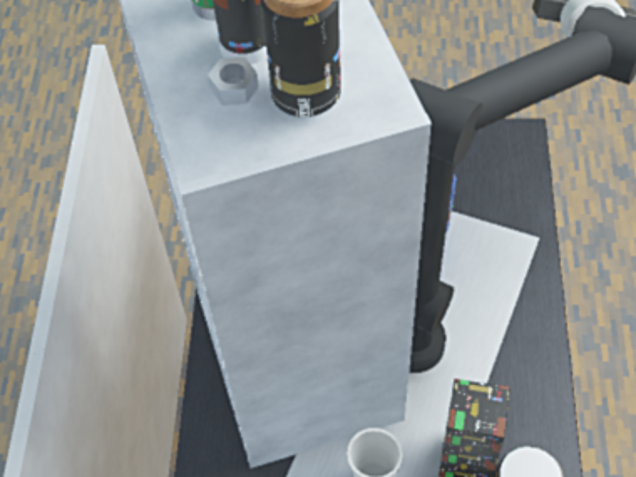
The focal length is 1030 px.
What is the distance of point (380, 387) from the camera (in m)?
1.345

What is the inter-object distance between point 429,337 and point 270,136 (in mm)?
629

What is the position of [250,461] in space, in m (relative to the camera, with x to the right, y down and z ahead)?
(-0.093, 0.305, 1.413)

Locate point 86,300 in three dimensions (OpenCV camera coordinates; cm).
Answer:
(-35.2, 9.4, 155.0)

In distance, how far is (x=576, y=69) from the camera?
1152 mm

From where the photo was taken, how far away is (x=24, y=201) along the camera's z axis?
2630mm

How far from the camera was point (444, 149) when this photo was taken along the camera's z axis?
1.068 metres

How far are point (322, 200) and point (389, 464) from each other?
57.2 centimetres

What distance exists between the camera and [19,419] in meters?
1.296

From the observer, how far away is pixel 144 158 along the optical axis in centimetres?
269.1

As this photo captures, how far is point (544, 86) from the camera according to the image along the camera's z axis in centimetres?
113.2

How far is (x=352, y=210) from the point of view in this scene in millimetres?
983

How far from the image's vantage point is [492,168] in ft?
5.565

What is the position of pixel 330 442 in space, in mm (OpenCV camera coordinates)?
(17, 285, 1448)
